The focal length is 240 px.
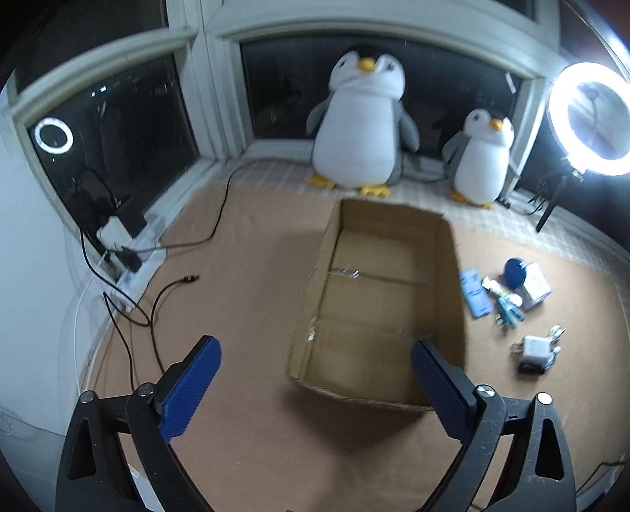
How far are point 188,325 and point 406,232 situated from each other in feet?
1.145

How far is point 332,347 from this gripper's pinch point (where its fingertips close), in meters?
0.153

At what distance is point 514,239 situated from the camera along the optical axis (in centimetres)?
36.8

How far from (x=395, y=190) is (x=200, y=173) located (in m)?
0.456

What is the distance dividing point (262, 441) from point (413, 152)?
24.64 inches

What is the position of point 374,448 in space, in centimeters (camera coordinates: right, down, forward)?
(6.5, 19.1, 20.1)

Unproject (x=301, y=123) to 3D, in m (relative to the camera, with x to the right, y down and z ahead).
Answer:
(-0.031, -0.360, 0.522)

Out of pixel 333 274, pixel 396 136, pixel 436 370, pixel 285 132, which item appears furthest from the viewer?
pixel 285 132

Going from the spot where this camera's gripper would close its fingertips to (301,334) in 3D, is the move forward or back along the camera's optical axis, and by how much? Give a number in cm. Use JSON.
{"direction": "forward", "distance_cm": 11.2}

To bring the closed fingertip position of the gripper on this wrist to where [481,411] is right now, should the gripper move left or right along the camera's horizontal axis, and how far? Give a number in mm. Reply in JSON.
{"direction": "right", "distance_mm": 56}

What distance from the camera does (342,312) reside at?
0.979 ft

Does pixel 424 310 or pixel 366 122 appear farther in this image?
pixel 366 122

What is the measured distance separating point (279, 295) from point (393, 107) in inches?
14.62

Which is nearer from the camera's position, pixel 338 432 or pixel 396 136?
pixel 338 432

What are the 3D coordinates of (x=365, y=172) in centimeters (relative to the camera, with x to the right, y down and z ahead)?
(9.6, -17.6, 41.4)

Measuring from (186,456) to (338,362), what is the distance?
0.221m

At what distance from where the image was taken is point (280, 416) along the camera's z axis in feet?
0.749

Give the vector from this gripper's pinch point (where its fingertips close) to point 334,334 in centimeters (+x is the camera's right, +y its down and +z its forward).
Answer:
(2.5, 4.4, 15.0)

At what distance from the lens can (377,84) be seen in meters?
0.310

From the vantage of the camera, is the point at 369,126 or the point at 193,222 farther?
the point at 193,222

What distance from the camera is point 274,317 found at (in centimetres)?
30.3

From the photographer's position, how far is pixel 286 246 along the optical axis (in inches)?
14.75

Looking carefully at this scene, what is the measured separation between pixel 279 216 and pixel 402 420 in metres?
0.364

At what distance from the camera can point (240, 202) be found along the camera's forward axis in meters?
0.452

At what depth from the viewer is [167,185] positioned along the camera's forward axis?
1.520 feet

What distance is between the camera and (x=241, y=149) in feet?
1.876

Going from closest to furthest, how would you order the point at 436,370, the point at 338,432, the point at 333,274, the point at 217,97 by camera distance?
the point at 436,370 → the point at 338,432 → the point at 333,274 → the point at 217,97
